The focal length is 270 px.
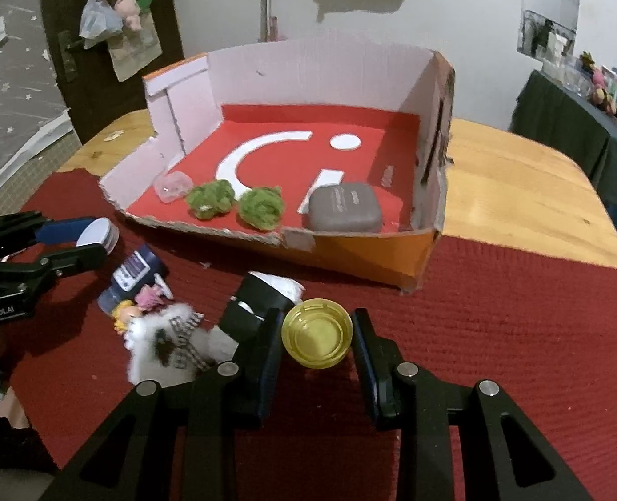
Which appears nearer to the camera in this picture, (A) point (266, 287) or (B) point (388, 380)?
(B) point (388, 380)

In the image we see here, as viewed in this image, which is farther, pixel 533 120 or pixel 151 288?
pixel 533 120

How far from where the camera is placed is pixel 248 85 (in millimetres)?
306

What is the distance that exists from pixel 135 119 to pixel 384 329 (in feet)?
2.144

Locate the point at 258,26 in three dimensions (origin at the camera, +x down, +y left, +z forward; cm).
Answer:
(-127.5, 29.2, 118.2)

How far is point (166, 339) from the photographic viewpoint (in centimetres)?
14.4

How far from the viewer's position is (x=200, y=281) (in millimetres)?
185

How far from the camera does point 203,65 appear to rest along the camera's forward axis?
0.935 ft

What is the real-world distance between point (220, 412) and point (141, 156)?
28.2cm

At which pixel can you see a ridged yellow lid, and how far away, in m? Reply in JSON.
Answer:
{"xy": [318, 339], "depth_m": 0.114}

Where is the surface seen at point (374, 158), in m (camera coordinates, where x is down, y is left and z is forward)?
(-0.092, -0.066, 0.262)

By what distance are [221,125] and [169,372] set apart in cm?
33.6

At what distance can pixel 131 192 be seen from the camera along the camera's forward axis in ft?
0.799

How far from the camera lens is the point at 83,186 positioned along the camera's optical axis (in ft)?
1.036

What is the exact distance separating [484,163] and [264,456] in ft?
1.137

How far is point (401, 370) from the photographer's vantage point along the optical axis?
76 millimetres

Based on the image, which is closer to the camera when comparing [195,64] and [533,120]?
[195,64]

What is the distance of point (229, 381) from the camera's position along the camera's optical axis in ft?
0.237
